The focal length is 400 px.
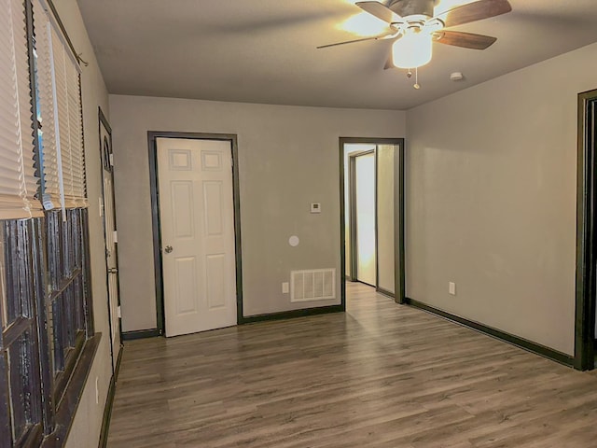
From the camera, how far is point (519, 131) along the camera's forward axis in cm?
358

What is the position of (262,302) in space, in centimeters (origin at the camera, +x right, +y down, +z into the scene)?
(-42, 91, 464)

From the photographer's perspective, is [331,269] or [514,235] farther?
[331,269]

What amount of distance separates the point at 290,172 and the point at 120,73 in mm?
2049

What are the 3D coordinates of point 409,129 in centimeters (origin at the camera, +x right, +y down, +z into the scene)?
(141, -121, 511)

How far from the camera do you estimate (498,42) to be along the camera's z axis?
113 inches

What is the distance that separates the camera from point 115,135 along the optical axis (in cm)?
398

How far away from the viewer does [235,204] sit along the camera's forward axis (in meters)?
4.46

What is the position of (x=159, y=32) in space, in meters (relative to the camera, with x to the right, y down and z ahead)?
(-0.89, -1.22, 2.55)

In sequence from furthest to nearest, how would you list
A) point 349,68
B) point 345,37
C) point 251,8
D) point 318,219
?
point 318,219
point 349,68
point 345,37
point 251,8

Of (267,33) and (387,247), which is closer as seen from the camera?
(267,33)

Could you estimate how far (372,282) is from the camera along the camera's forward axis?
628cm

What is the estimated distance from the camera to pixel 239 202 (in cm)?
447

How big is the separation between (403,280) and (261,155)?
2451 mm

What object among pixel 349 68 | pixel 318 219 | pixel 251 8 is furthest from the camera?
pixel 318 219

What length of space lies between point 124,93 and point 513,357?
4.36 metres

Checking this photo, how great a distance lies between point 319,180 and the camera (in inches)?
190

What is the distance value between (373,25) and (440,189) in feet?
8.22

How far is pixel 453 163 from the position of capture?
14.3ft

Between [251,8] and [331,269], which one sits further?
[331,269]

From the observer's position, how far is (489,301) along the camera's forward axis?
3.99 meters

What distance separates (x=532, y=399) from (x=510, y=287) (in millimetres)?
1216

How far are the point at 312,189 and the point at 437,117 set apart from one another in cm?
165
